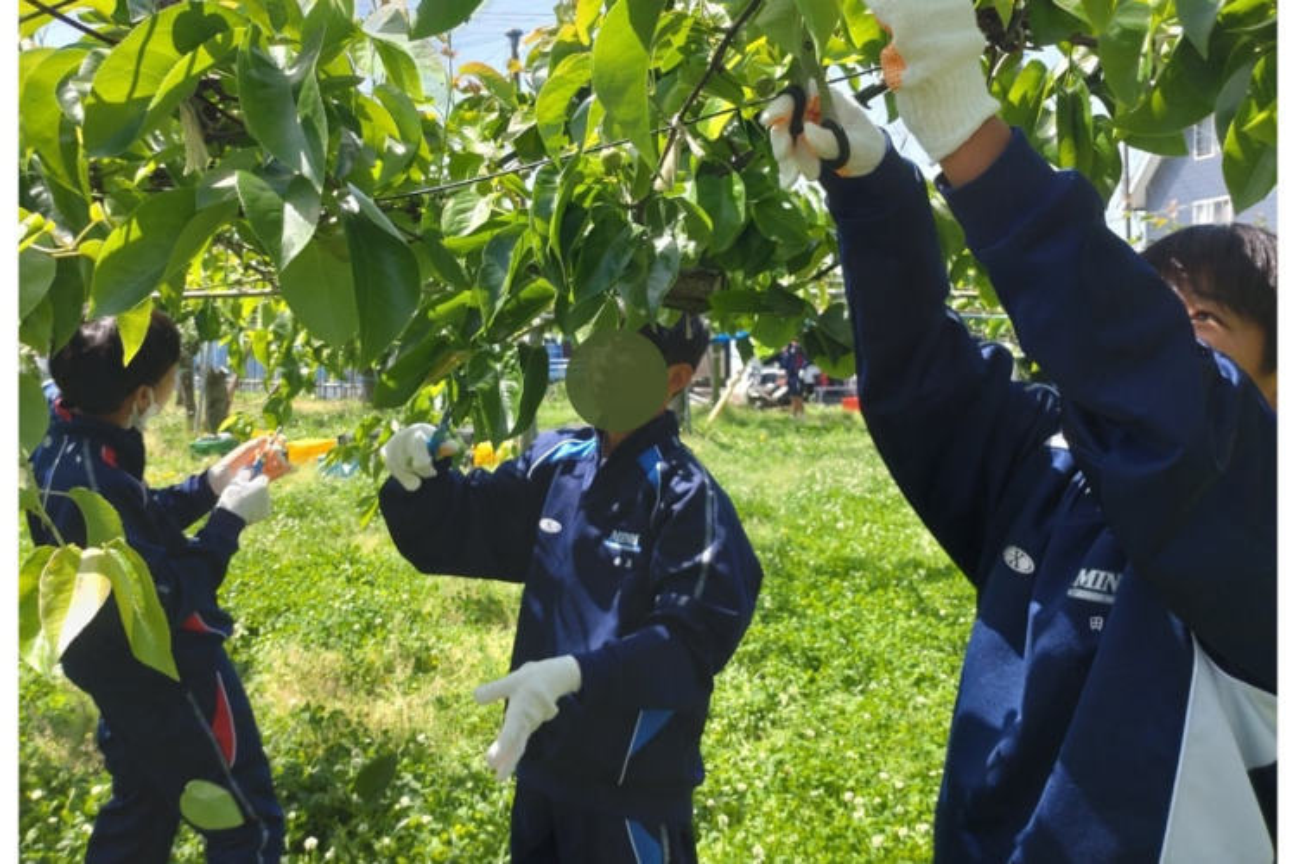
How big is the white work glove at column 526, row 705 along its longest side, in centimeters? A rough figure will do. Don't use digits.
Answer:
Nineteen centimetres
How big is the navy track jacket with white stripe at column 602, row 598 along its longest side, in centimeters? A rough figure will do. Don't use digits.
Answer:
Sixty-five centimetres
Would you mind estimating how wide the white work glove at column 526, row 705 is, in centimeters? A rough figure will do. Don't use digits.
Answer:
Ten centimetres
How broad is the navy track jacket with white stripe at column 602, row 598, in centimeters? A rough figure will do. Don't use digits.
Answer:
Forty-one centimetres
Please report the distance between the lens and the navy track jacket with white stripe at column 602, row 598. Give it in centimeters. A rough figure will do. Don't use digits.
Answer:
Two hundred seventy-six centimetres
